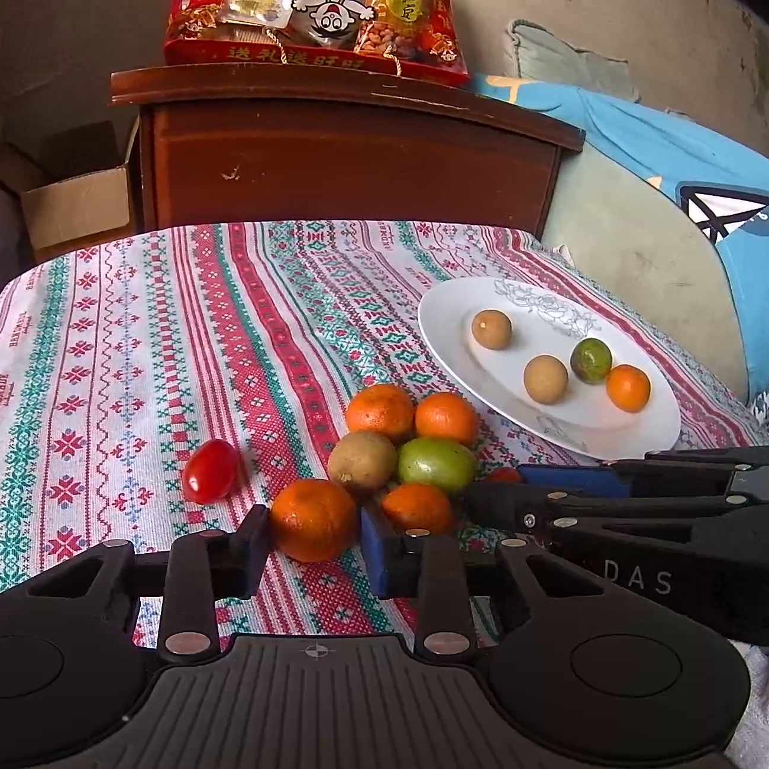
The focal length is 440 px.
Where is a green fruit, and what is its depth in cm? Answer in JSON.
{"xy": [440, 463], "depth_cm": 17.3}
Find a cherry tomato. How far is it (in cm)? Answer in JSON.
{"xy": [207, 479], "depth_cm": 17.1}
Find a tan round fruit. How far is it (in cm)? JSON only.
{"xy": [546, 375], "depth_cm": 22.9}
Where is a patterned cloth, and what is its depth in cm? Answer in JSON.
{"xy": [118, 356], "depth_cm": 24.7}
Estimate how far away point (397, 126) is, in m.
0.34
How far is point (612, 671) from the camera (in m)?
0.05
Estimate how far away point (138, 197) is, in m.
0.43
